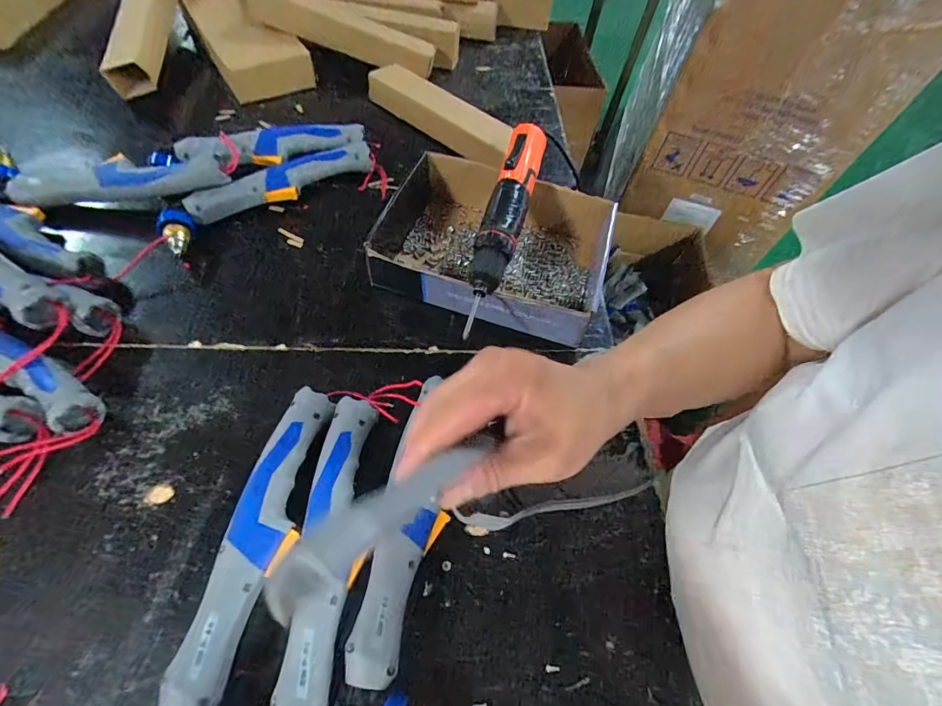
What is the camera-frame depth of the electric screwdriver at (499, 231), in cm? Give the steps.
Opposite edges: (537, 125), (462, 337)
Physical span across the line of sight ~ 22.5 cm
Apparent span = sqrt((537 - 462)**2 + (337 - 125)**2) = 225 px
Focal length ~ 430 px
Depth = focal length * physical span / apparent span = 430 * 22.5 / 225 = 43.0 cm
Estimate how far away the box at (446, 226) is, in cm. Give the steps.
Opposite edges: (375, 221), (602, 289)
Physical span across the line of sight ~ 27.2 cm
Apparent span = sqrt((602 - 375)**2 + (289 - 221)**2) = 237 px
Depth = focal length * physical span / apparent span = 430 * 27.2 / 237 = 49.4 cm
